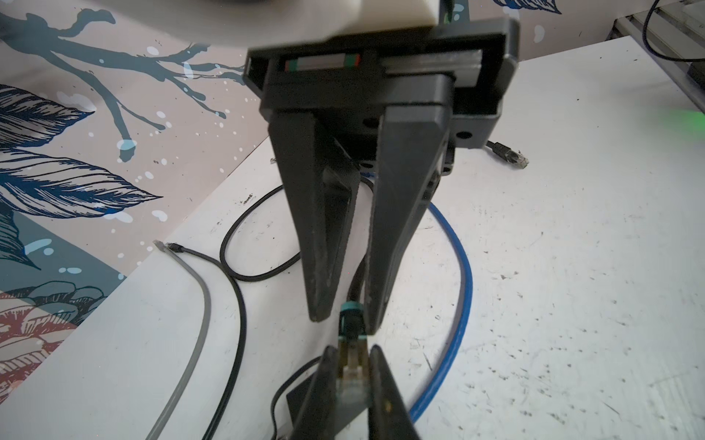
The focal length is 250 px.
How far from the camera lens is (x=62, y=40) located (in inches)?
15.30

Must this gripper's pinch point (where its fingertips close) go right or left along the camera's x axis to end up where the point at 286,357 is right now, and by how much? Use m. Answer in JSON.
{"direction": "left", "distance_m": 0.055}

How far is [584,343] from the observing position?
0.152 meters

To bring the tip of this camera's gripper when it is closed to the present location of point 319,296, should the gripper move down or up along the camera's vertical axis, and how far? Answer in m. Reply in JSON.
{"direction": "up", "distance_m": 0.020}

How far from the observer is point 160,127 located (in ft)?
1.652

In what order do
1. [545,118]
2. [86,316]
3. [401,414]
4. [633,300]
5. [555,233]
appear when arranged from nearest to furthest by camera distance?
[401,414], [633,300], [555,233], [545,118], [86,316]

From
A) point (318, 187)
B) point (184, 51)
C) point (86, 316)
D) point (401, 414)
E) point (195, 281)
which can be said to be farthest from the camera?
point (184, 51)

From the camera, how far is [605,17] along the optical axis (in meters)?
0.423

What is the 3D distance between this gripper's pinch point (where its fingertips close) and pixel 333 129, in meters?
0.084

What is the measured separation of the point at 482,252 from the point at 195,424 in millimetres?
278

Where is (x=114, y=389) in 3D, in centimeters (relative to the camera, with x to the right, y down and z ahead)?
(-25.1, 17.4, 26.2)

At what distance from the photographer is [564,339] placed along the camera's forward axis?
0.157 m

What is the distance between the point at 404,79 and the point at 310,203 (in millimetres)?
52

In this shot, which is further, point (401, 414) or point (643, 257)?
point (643, 257)

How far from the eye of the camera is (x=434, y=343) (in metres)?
0.182

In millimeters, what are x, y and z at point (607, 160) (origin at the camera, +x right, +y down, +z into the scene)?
(246, -49, 236)

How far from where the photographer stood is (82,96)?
1.343 feet

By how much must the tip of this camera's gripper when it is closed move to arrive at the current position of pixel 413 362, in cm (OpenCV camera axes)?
(4.6, 4.9, 8.5)

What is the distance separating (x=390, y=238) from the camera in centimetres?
8.7

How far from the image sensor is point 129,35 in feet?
1.500

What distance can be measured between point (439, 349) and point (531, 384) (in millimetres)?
54

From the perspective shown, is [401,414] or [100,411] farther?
[100,411]

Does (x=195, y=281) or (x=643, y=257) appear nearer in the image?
(x=643, y=257)

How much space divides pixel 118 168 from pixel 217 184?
0.593 feet

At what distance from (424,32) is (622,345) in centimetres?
19.8

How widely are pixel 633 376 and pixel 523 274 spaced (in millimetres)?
72

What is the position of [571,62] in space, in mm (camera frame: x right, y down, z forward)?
(337, -217, 375)
